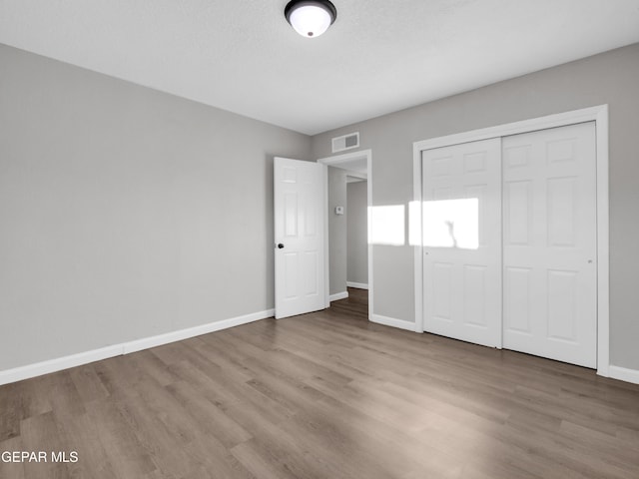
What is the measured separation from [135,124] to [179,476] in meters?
3.06

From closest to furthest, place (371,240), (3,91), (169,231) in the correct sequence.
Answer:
(3,91), (169,231), (371,240)

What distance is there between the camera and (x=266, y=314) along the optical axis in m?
4.39

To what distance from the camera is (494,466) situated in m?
1.62

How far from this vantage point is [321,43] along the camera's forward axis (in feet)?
8.28

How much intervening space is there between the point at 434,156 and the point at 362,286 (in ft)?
12.0

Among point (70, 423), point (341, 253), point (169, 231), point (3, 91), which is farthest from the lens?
point (341, 253)

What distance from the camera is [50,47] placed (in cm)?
258

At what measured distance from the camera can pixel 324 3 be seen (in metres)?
2.03

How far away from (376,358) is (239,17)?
2.96 metres

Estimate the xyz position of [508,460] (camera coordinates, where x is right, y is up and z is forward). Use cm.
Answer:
(98, -114, 166)

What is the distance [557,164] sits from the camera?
2883mm

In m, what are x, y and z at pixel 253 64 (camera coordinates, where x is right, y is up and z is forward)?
(-0.58, 1.54, 2.84)

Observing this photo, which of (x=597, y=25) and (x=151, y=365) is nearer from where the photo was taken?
(x=597, y=25)

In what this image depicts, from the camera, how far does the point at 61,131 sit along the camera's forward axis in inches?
110

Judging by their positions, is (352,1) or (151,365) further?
(151,365)

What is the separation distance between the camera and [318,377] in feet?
8.59

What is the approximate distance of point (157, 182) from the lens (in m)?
3.37

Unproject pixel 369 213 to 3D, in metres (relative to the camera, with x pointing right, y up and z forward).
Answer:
(0.66, 0.35, 4.21)

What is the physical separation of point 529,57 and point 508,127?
59 centimetres

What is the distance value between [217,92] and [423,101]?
7.46ft

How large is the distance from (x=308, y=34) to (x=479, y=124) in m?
2.05
